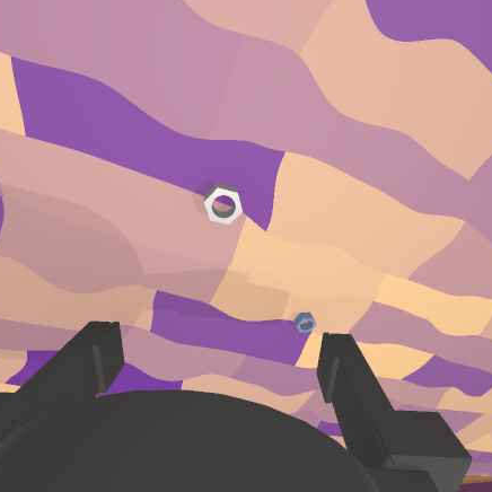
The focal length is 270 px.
### Please report the distance between the fingertips and the nut located at (226,214).
A. 5.7 cm
B. 11.0 cm
A

### hmm, the nut located at (307,324)... left of my hand or right?
A. right
B. left
A

### Across and up/down, how far is the spot at pixel (212,262) from where the TCP is pointing?
A. 0.4 cm to the left, 3.4 cm up
B. 0.4 cm to the left, 3.4 cm down
A

### Along the direction of approach, how far does the nut located at (307,324) lie ahead of the tips?
A. 1.3 cm
B. 1.9 cm
C. 4.4 cm
D. 2.9 cm
D

